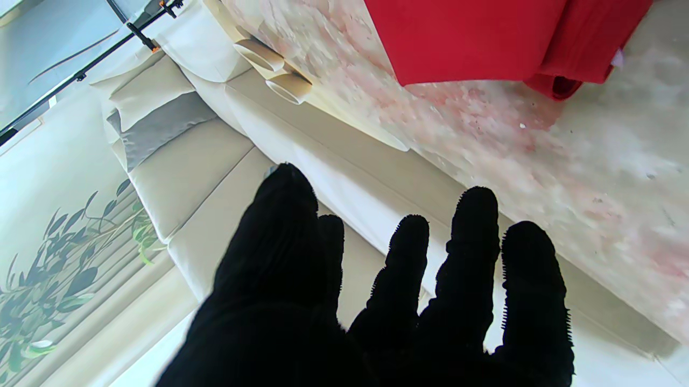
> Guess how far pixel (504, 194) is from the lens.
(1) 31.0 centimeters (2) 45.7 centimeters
1
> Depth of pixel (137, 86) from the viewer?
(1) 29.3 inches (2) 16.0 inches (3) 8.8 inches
1
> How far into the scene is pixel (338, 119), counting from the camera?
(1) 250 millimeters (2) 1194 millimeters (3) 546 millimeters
3
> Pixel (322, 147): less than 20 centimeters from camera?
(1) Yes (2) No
2
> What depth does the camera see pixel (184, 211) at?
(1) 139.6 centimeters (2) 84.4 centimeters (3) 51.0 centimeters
3
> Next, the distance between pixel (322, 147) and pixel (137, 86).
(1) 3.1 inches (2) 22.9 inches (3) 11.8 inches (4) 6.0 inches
2
